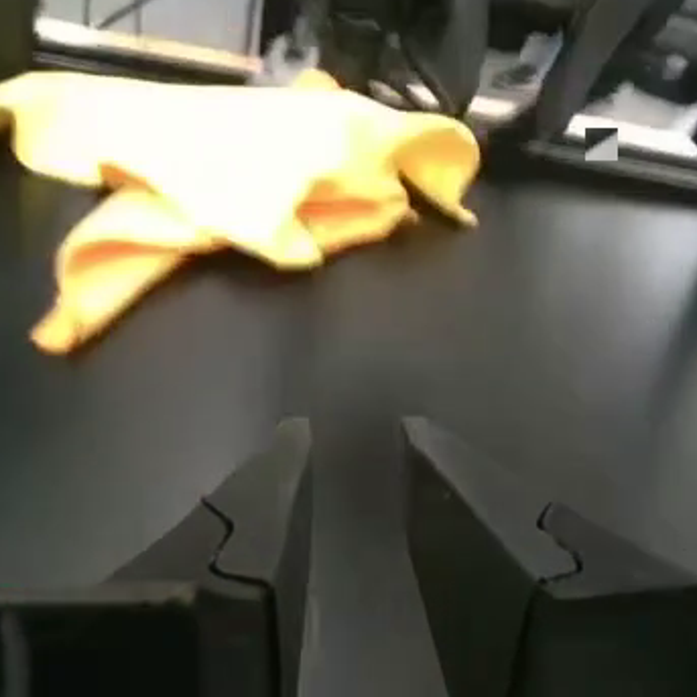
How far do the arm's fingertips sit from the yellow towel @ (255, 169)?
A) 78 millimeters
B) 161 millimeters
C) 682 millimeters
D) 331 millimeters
D)

